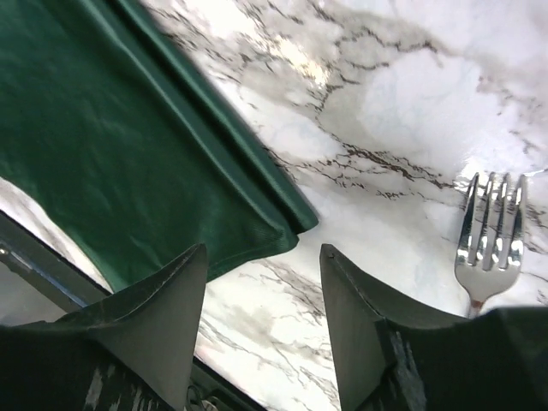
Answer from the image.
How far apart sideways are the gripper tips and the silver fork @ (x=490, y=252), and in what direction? right by 10.0 centimetres
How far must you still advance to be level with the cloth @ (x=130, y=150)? 8.9 centimetres
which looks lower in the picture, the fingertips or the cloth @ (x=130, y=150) the fingertips
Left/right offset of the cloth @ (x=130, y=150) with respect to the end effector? left by 8.8 centimetres
